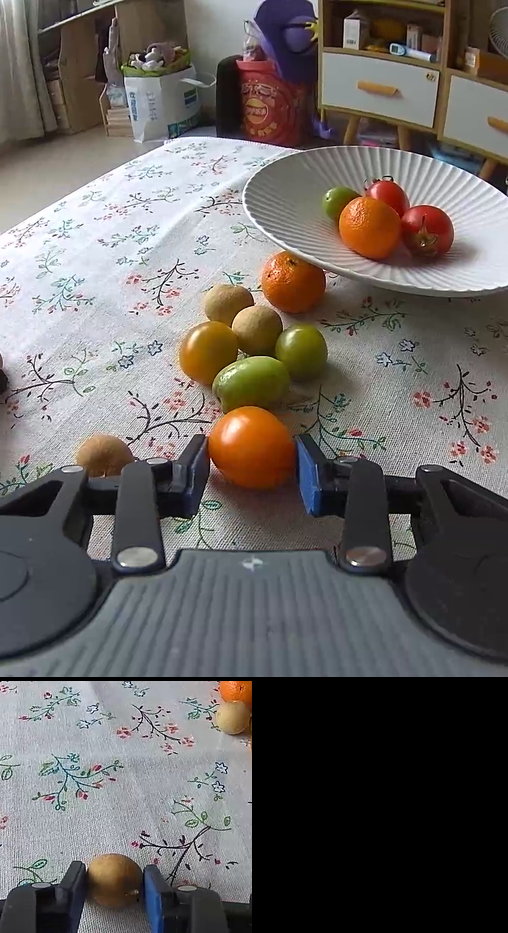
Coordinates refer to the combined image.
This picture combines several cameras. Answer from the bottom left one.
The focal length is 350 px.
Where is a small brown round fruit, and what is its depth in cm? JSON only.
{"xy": [115, 874], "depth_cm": 14.1}
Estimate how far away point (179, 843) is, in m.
0.183
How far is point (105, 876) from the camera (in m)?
0.141
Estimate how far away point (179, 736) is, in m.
0.241
